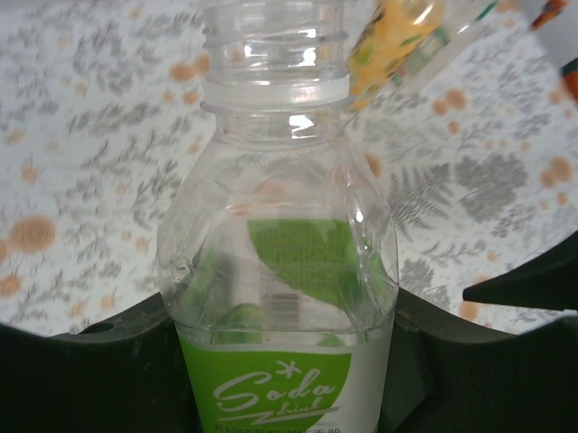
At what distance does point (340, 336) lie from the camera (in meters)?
0.075

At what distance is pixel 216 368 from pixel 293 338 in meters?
0.018

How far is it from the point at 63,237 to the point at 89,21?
279 mm

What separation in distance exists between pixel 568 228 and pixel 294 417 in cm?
66.4

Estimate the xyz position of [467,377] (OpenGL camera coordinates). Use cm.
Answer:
(2.8, -2.4, -5.3)

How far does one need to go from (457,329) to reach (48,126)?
463mm

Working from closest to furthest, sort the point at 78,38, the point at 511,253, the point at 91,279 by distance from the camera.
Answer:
1. the point at 91,279
2. the point at 78,38
3. the point at 511,253

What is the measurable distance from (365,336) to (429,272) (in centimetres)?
44.0

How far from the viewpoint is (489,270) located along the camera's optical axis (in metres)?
0.503

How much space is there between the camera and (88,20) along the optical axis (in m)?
0.442

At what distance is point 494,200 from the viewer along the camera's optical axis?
21.16 inches

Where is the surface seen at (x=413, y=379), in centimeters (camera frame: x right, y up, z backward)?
(2.6, -3.3, -7.1)

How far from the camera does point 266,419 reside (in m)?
0.079

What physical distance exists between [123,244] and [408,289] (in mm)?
353

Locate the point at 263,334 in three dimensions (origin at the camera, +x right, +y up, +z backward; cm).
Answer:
(-0.5, -2.5, -7.4)

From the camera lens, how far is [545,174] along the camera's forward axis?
1.901 feet

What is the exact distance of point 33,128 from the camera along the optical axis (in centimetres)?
39.3

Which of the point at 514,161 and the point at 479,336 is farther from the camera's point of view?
the point at 514,161

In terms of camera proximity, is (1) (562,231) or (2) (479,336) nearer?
(2) (479,336)

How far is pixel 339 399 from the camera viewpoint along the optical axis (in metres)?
0.078

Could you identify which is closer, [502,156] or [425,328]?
[425,328]

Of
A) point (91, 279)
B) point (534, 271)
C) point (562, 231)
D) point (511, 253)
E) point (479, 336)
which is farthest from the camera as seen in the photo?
point (562, 231)

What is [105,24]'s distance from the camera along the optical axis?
44.7 centimetres
